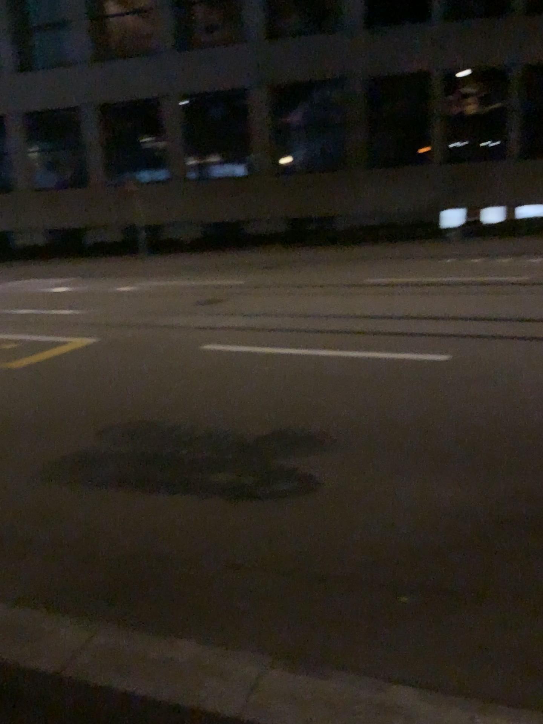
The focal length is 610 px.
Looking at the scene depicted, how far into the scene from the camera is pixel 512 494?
339cm

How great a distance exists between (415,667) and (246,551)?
108 centimetres

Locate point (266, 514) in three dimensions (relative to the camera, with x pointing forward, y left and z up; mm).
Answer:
(3432, 25, -907)

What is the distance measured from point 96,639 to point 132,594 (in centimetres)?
38

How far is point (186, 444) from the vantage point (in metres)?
4.51

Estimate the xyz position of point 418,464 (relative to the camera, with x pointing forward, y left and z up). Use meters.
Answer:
(3.89, -0.95, -0.70)

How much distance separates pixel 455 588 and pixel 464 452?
1.44 m

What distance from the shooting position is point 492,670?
2211mm

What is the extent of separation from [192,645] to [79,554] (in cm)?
106

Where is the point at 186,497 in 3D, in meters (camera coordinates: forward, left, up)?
(3.70, 0.51, -0.87)

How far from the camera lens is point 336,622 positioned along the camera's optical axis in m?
2.53

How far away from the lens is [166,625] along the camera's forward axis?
256 cm

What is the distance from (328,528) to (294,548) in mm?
252

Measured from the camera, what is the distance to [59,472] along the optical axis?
13.7ft

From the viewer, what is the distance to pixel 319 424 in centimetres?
468

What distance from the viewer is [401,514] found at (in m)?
3.31

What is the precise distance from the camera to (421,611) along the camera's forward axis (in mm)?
2559
